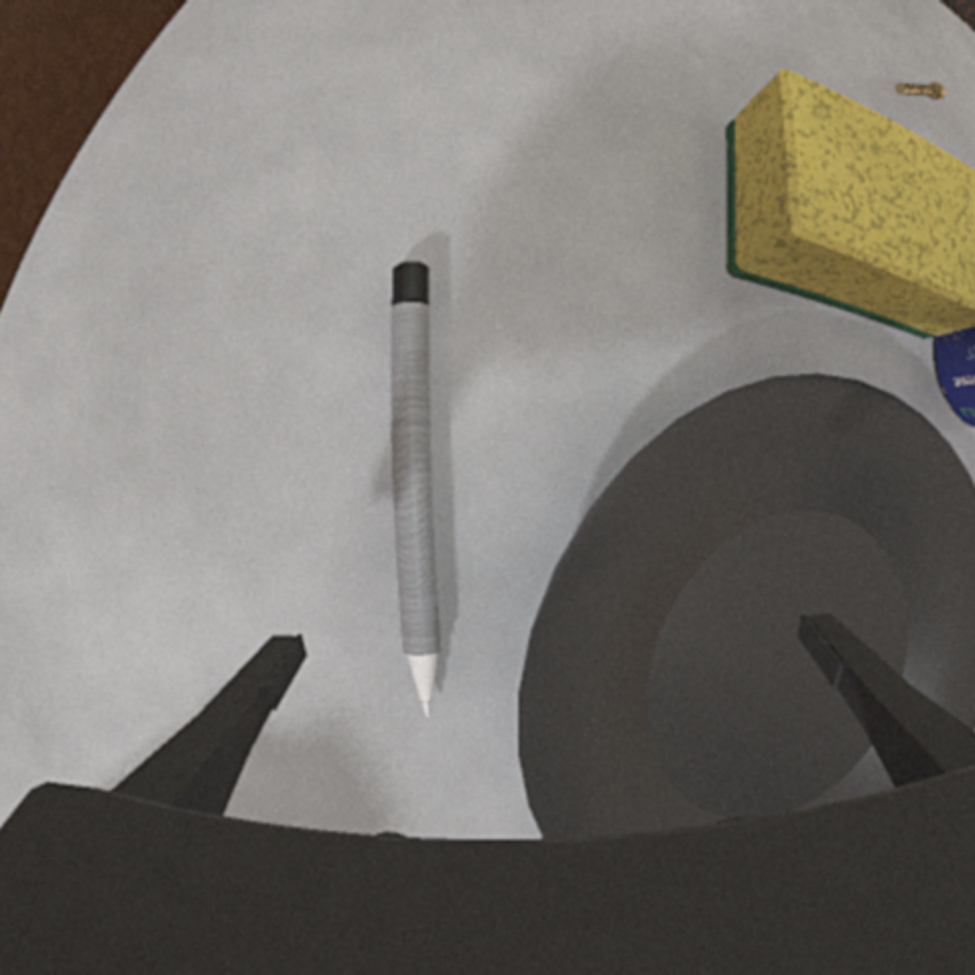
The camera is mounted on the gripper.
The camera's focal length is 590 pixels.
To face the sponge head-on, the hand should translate 8.8 centimeters to the right and 9.9 centimeters up.
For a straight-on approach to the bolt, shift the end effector 17.2 centimeters to the right and 18.3 centimeters up.
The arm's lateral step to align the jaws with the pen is 3.4 centimeters to the left.
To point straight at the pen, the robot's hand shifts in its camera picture up.
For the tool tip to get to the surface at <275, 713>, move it 7.7 centimeters to the left, 3.6 centimeters down and 1.6 centimeters forward.
